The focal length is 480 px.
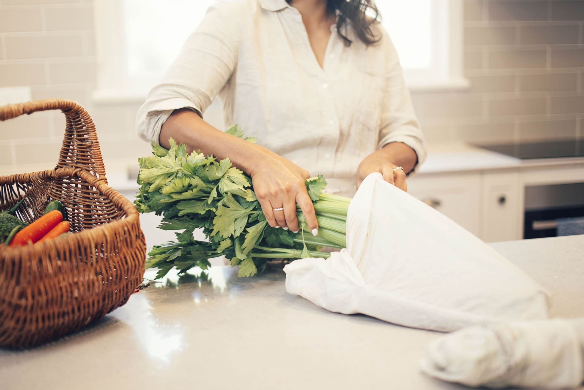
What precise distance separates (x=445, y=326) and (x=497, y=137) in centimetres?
215

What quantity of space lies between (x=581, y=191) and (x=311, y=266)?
69.3 inches

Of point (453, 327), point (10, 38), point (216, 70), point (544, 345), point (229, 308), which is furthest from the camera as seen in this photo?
point (10, 38)

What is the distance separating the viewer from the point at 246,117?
1152mm

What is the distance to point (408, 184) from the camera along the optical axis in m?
1.91

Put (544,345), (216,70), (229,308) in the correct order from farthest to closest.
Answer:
(216,70) > (229,308) > (544,345)

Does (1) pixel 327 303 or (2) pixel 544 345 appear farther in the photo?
(1) pixel 327 303

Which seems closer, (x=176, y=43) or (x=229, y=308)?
(x=229, y=308)

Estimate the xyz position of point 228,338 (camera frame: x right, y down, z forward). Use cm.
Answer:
(-9, 20, 65)

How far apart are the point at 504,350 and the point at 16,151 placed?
2282mm

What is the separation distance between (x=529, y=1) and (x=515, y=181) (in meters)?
1.07

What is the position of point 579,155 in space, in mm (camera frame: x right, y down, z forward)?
(1221, -170, 2025)

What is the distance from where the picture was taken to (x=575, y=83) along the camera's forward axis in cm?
255

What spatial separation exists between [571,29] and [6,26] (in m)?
2.73

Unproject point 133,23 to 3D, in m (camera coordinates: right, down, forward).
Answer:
(-0.76, -0.81, 2.27)

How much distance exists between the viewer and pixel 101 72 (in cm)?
219

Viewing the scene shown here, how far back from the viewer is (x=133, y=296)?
0.81m

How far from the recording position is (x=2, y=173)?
210cm

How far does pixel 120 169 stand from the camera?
2.02 meters

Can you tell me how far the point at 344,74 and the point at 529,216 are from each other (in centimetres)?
126

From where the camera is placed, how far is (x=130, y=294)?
70 cm

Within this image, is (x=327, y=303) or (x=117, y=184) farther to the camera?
(x=117, y=184)

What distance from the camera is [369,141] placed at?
1.25 meters
